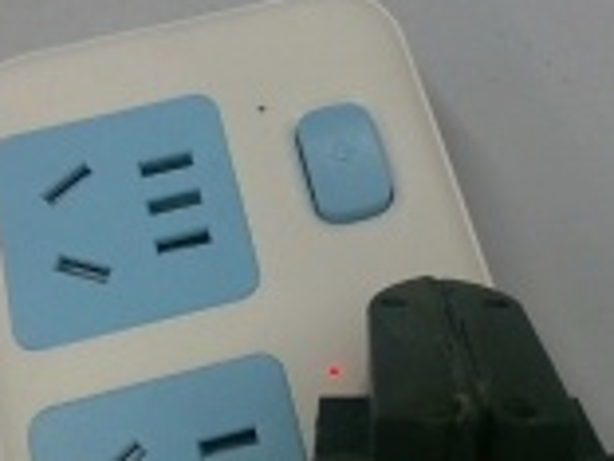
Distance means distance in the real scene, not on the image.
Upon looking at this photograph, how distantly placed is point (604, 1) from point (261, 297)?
99 millimetres

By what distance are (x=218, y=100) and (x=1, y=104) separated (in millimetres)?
32

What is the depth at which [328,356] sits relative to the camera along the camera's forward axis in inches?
4.44

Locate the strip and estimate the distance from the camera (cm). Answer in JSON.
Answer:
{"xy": [116, 226], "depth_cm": 12.2}

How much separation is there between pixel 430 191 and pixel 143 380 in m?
0.047

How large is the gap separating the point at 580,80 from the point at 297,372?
87mm

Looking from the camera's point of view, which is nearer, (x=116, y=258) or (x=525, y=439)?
(x=525, y=439)

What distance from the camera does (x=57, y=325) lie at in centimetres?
11.7

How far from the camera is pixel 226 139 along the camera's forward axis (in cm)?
12.7

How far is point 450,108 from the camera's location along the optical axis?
0.161 metres

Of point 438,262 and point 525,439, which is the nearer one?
point 525,439

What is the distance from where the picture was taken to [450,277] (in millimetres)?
117

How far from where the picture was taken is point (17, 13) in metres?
0.175

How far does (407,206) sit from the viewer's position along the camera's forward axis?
121mm

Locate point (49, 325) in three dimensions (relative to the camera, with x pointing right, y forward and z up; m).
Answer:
(-0.035, 0.117, -0.013)

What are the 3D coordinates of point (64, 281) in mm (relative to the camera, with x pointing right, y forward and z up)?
(-33, 119, -7)

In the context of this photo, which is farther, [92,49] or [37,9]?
[37,9]

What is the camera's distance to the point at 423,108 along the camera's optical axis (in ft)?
0.418
